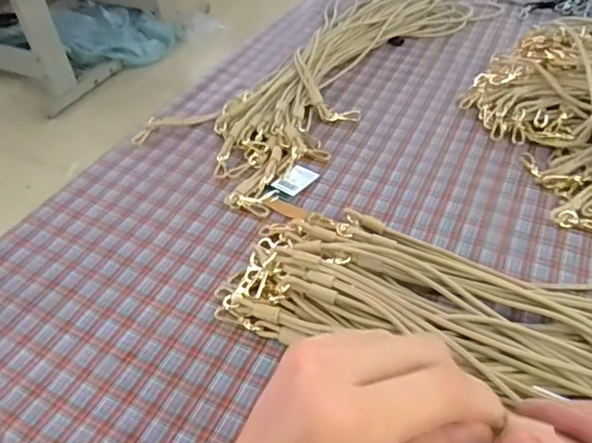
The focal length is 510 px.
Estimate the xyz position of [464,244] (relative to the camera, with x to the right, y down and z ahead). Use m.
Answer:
(0.145, 0.020, 0.438)

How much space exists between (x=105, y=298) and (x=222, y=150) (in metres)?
0.200

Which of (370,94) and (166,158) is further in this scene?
(370,94)

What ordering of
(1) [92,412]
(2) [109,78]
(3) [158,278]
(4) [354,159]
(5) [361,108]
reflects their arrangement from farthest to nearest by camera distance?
(2) [109,78] → (5) [361,108] → (4) [354,159] → (3) [158,278] → (1) [92,412]

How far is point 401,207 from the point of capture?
0.477 metres

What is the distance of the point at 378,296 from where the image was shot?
0.358 metres

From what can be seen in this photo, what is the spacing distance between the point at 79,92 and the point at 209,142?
1.832 meters

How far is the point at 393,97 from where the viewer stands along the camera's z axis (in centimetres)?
61.7

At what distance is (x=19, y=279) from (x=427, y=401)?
0.376 metres

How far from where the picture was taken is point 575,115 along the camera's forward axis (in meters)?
0.523

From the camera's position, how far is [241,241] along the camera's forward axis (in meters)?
0.451

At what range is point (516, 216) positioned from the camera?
1.497 ft

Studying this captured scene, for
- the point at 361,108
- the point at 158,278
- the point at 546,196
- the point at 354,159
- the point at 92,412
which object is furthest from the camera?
the point at 361,108

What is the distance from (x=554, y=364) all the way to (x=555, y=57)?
1.131 ft

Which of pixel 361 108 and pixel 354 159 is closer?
pixel 354 159

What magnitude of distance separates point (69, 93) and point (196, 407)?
2.085m

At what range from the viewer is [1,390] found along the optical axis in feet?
1.168

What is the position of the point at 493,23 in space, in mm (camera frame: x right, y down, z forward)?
(288, -289, 742)

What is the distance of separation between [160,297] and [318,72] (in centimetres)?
36.1

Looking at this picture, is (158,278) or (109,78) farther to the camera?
(109,78)

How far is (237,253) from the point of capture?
441 millimetres

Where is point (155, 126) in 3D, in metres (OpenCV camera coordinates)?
(-0.158, -0.108, 0.574)

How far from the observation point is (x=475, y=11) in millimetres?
769
